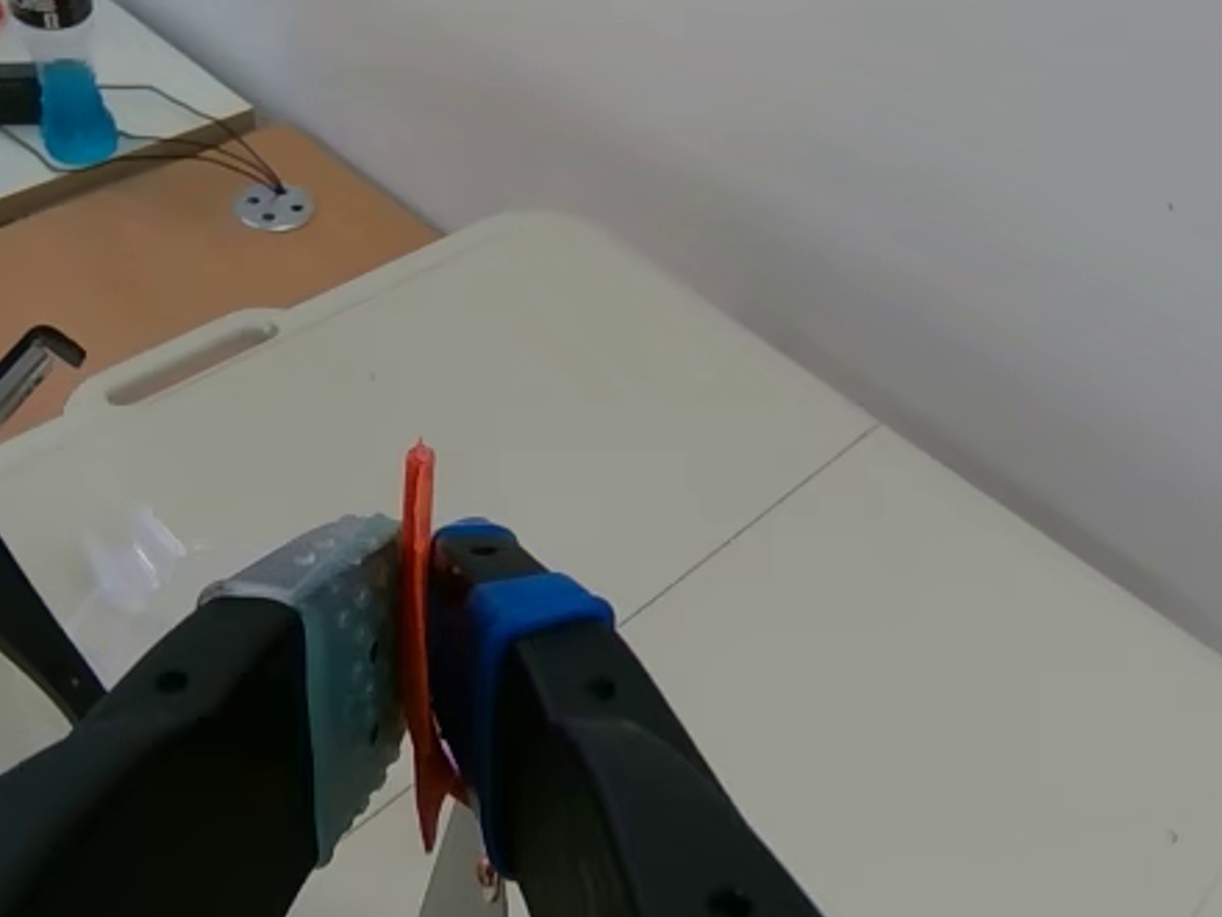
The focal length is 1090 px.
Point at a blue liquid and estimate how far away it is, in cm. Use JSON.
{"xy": [79, 134], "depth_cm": 103.7}
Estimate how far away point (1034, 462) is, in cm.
71.1
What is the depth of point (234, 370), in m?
0.590
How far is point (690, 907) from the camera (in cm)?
6.5
